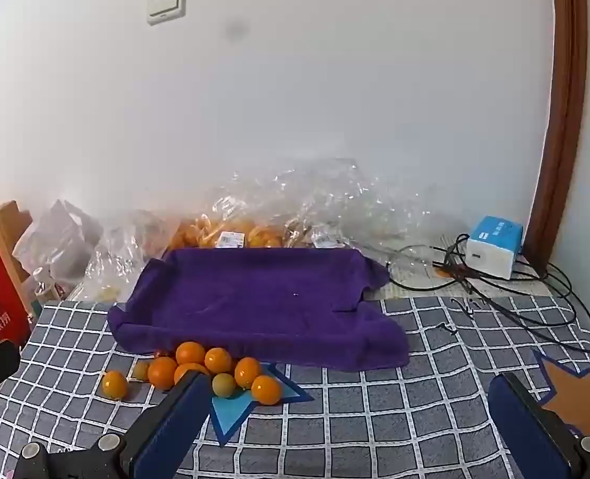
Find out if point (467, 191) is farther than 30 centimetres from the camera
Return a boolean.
true
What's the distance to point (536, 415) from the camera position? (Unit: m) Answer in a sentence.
Seen from the camera, point (536, 415) lies at a depth of 0.059 metres.
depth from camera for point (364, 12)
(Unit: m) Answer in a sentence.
Measured from the camera, point (364, 12) is 0.481 metres away.
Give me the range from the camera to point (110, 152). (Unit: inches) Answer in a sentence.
Point (110, 152) has a depth from the camera of 26.3 inches.
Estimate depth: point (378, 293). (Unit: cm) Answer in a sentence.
Point (378, 293) appears at a camera distance of 47.1 centimetres.
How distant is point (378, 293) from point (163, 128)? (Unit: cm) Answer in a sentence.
Point (163, 128) and point (378, 293) are 54.5 centimetres apart.
